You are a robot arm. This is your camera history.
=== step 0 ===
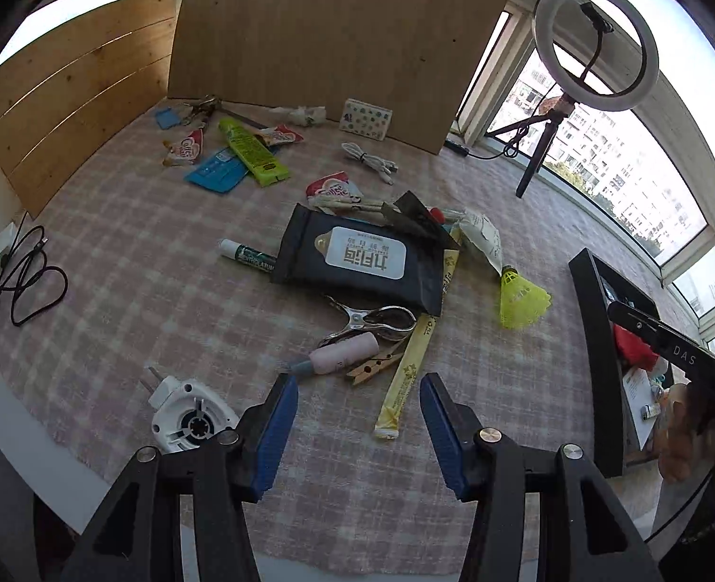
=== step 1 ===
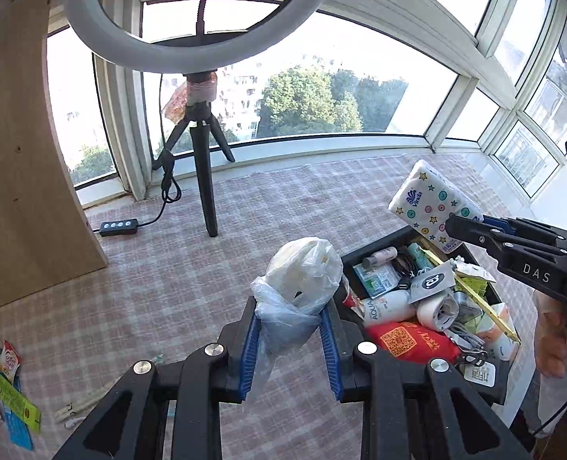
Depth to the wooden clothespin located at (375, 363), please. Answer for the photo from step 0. Along the camera's viewing axis, the wooden clothespin located at (375, 363) is 0.225 m out.
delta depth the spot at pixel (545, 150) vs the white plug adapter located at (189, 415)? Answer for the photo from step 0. Along the depth axis, the spot at pixel (545, 150) lies beyond the white plug adapter located at (189, 415) by 0.254 m.
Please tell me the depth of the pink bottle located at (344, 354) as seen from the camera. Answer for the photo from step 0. By my estimate, the pink bottle located at (344, 354) is 0.217 m from the camera.
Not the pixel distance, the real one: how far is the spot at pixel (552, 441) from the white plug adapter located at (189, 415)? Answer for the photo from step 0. In the real scene, the spot at pixel (552, 441) and the white plug adapter located at (189, 415) are separated by 0.336 m, point to point.
